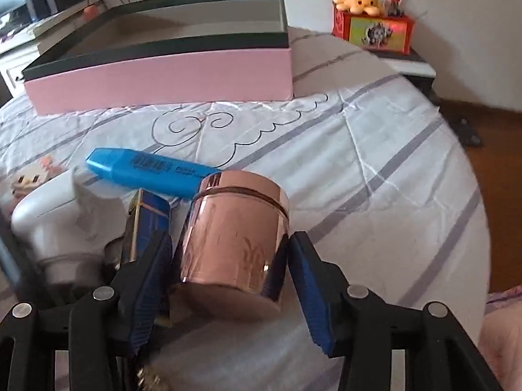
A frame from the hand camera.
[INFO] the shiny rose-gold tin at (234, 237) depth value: 9.8 centimetres
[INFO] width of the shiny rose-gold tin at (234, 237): 4.0 centimetres
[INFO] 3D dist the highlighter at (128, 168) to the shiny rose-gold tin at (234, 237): 10.3 centimetres
